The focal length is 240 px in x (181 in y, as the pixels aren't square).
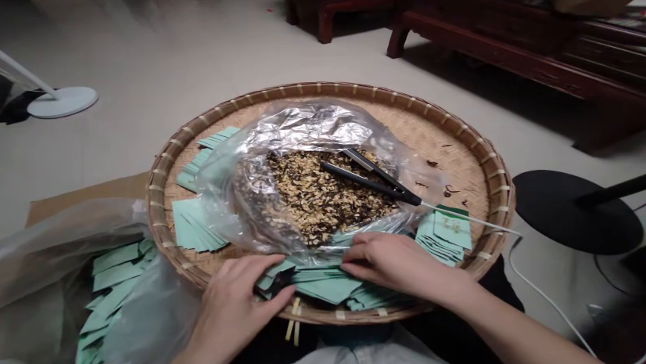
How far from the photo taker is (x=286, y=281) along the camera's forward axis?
0.37m

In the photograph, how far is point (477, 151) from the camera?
536 millimetres

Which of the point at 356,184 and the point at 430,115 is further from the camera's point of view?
the point at 430,115

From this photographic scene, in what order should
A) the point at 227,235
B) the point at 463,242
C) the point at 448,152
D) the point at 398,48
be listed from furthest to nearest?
the point at 398,48 > the point at 448,152 > the point at 463,242 > the point at 227,235

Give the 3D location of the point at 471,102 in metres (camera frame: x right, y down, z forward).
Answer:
(0.920, -0.655, 1.492)

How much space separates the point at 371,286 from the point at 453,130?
46.3cm

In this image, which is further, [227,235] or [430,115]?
[430,115]

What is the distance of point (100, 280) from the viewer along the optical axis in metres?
0.66

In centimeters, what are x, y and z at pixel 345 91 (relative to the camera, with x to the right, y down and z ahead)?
(6.3, -34.3, 65.7)

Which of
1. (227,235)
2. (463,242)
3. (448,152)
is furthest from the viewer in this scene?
(448,152)

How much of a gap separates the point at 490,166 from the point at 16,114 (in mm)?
2368

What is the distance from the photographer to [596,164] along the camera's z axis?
1.21 metres

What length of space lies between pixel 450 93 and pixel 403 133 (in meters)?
1.25

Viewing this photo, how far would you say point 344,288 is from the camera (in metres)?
0.33

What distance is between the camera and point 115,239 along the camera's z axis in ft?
2.17

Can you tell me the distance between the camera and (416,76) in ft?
5.38

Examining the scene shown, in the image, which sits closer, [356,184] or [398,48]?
[356,184]

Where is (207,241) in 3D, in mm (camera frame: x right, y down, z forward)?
(-200, 133, 433)

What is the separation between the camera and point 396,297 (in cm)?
35.0

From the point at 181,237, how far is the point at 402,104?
64.5 cm

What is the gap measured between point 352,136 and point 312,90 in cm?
39.8

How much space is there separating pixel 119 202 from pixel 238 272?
1.058ft

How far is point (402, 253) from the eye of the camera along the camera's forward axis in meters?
0.30
